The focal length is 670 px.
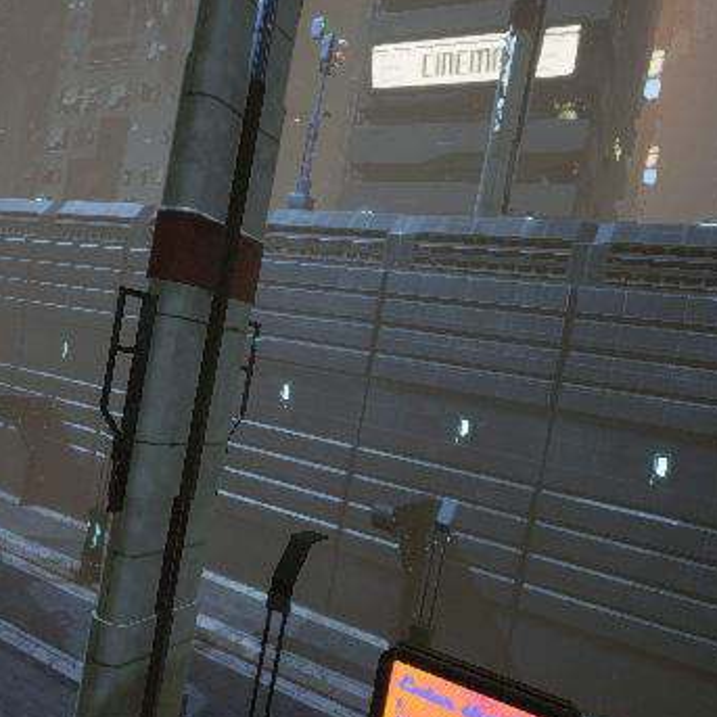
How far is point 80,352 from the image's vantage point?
2870 centimetres

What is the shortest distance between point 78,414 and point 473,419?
1725cm

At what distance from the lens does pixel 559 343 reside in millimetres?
20239

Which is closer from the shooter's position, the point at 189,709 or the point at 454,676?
the point at 454,676

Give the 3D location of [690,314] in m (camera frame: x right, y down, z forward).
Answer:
(8.75, -1.10, 18.93)

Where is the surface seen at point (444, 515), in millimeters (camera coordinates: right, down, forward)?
(2026, 3890, 16511)

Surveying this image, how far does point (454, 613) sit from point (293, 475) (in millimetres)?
7004

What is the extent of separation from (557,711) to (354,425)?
15646 mm

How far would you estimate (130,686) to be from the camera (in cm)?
1031

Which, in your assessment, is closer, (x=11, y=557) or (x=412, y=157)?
(x=11, y=557)

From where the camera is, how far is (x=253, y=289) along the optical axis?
38.9 ft

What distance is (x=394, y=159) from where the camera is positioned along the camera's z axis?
3608cm

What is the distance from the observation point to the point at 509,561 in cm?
2008

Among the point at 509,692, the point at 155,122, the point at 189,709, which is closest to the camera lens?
the point at 509,692

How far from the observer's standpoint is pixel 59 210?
3079 centimetres

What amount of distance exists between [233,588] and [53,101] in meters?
45.1

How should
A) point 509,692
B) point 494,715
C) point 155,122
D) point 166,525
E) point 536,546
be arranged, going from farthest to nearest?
point 155,122
point 536,546
point 494,715
point 166,525
point 509,692

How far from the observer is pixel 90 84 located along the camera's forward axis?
50.3 meters

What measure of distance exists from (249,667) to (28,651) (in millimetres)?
5687

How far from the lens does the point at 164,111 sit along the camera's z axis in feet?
154

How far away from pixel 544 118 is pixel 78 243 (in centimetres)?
2315

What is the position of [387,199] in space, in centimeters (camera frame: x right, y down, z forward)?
(134, -824, 3600)

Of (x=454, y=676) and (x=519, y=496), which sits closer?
(x=454, y=676)
